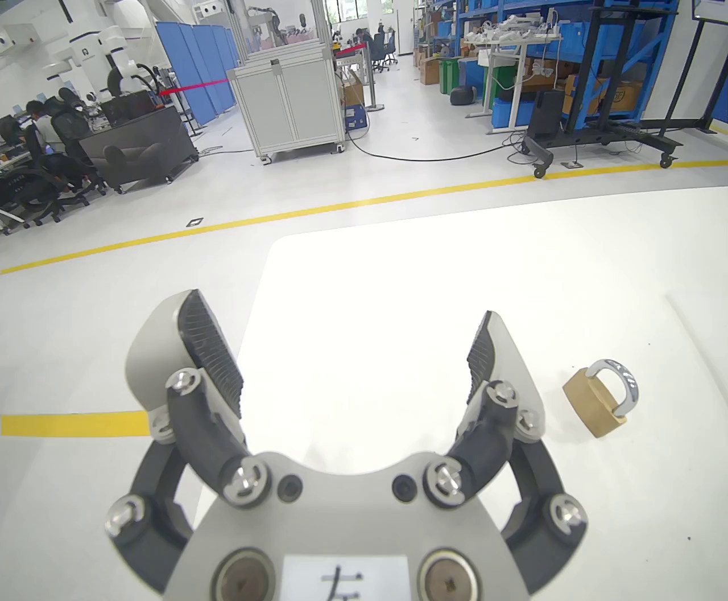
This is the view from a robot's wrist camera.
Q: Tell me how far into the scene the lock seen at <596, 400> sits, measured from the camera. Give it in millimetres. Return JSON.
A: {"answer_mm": 190}
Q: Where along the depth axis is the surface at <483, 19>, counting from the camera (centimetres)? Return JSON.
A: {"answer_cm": 298.2}
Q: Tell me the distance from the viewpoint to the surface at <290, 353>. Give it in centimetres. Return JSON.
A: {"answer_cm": 29.4}
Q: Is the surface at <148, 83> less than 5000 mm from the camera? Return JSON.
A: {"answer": true}
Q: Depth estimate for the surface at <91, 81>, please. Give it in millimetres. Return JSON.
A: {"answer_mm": 2343}
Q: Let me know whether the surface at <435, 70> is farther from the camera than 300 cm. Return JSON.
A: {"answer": true}
